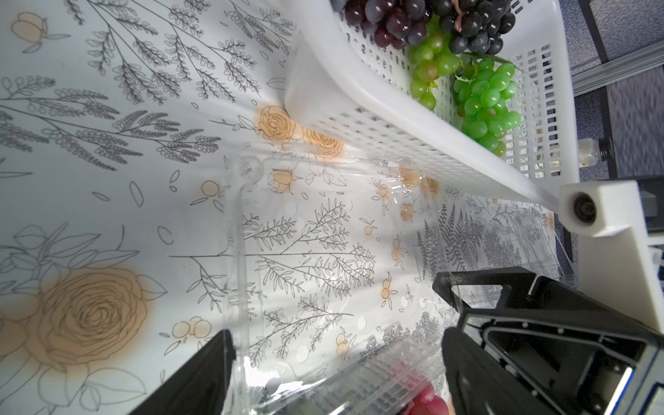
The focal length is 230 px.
(1) tell me up or down in the wrist image to point at the basket at <427, 141>
Reply in plain English.
Solution: For the fingers to point right at the basket at <427, 141>, the wrist-cam view says move up.
(2) Would the gripper have to move left or right to meet the basket at <427, 141>? Reply in plain English.
Solution: With the gripper as reference, the basket at <427, 141> sits to the right.
(3) Along the approach vector, what's the offset from the TCP to the basket at <427, 141>? Reply in plain English.
Solution: In the gripper's forward direction, the gap from the tips to the basket at <427, 141> measures 45 mm.
